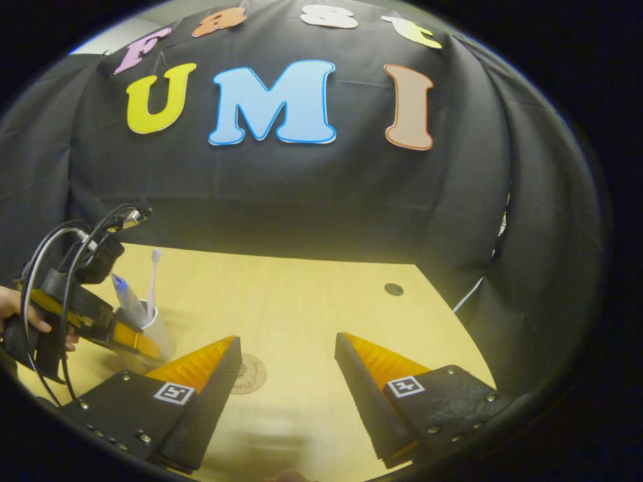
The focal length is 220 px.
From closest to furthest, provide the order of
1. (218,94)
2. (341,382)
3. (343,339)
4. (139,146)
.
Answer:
(343,339), (341,382), (218,94), (139,146)

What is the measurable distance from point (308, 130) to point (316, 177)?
0.139 meters

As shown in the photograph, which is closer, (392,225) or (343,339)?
(343,339)

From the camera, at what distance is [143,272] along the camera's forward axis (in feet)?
1.380

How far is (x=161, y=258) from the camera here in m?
0.513

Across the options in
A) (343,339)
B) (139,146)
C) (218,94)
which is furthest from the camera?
(139,146)

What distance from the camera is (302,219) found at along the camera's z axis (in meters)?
0.589

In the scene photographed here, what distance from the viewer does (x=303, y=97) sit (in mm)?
423

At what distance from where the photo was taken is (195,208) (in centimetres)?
57.4

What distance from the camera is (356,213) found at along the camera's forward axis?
0.577 metres

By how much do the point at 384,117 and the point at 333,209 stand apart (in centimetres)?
31.8

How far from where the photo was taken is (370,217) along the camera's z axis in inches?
23.00

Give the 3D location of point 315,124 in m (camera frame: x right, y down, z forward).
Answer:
(-0.001, -0.322, 0.459)

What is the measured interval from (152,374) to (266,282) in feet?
1.453

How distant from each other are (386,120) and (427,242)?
40.5 cm

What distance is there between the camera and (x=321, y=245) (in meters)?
0.626

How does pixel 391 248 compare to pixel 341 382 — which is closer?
pixel 341 382

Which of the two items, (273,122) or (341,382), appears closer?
(341,382)

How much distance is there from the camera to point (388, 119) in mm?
446

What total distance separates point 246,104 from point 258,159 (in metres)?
0.185

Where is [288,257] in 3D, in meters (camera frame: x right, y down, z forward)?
(-0.099, 0.056, 0.645)

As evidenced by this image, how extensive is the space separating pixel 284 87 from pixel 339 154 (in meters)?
0.252

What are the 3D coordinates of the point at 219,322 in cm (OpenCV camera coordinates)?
(-18.6, 17.5, 34.5)
